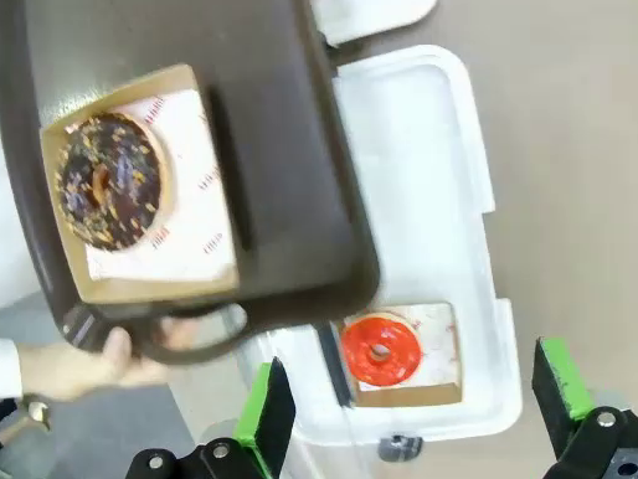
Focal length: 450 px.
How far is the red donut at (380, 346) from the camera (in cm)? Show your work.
Actual size ≈ 8.4 cm
Edge pixels: (347, 361), (417, 337)
Apparent size = √((417 - 347)² + (361 - 337)²) = 74 px
Depth = focal length · actual size / apparent size = 450 · 8.4 / 74 = 51.1 cm
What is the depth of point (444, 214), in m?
0.480
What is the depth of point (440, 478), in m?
0.563
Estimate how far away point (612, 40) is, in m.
0.427
